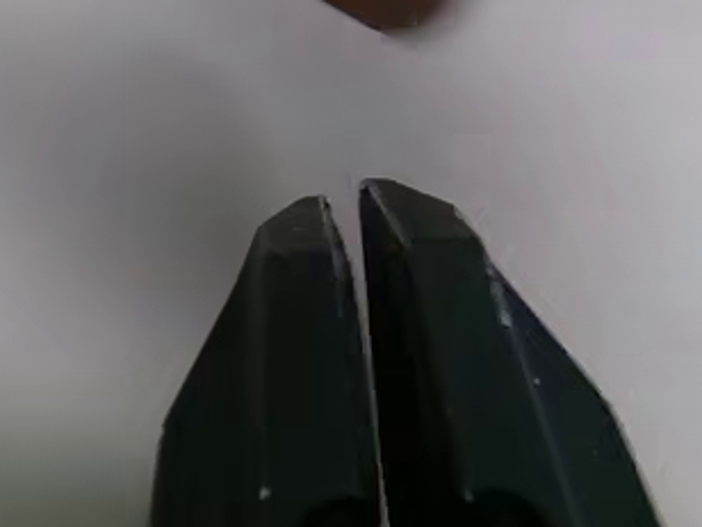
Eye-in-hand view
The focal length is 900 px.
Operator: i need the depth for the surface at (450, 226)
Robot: approximately 8.1 cm
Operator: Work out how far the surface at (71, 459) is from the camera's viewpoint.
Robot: approximately 10.6 cm
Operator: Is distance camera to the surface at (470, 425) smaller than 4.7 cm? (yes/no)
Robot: no
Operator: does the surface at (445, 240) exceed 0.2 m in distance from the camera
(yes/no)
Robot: no
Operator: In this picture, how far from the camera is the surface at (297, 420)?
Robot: approximately 6.3 cm
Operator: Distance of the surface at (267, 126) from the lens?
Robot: approximately 13.3 cm
